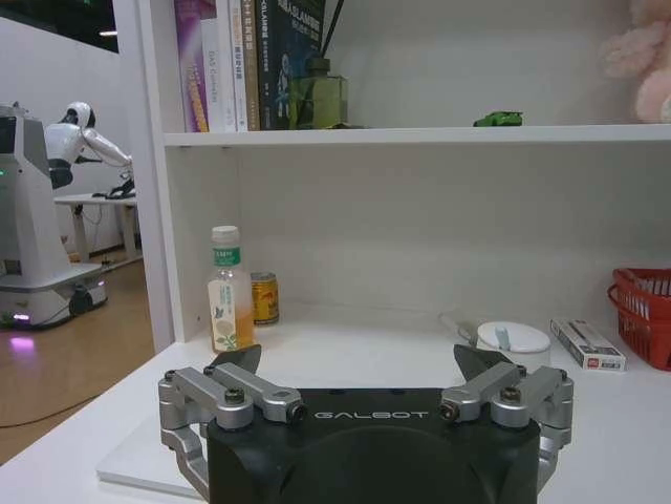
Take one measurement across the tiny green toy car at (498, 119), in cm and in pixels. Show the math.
Real size ~ 5.5 cm
Edges: (481, 119), (522, 119)
Size in pixels = 522 - 481 = 41 px
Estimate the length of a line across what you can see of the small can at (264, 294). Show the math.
Real size ~ 9.6 cm
Edges: (263, 272), (267, 324)
Size in pixels = sqrt((267 - 263)**2 + (324 - 272)**2) = 52 px
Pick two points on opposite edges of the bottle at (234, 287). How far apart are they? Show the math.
Real size ~ 6.5 cm
Edges: (207, 290), (250, 286)
Size in pixels = sqrt((250 - 207)**2 + (290 - 286)**2) = 43 px
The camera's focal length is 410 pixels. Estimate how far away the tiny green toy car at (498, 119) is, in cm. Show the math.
Depth = focal length * real size / size in pixels = 410 * 5.5 / 41 = 55.0 cm
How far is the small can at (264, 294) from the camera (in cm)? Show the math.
Depth = focal length * real size / size in pixels = 410 * 9.6 / 52 = 75.7 cm
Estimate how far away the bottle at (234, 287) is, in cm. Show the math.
Depth = focal length * real size / size in pixels = 410 * 6.5 / 43 = 62.0 cm
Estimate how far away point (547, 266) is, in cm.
76.5
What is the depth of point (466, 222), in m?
0.781
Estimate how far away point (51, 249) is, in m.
2.571
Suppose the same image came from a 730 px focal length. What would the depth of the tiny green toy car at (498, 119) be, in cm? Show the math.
Depth = focal length * real size / size in pixels = 730 * 5.5 / 41 = 97.9 cm
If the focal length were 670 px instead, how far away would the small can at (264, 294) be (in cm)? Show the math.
Depth = focal length * real size / size in pixels = 670 * 9.6 / 52 = 123.7 cm
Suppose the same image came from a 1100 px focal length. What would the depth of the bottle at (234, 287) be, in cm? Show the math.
Depth = focal length * real size / size in pixels = 1100 * 6.5 / 43 = 166.3 cm
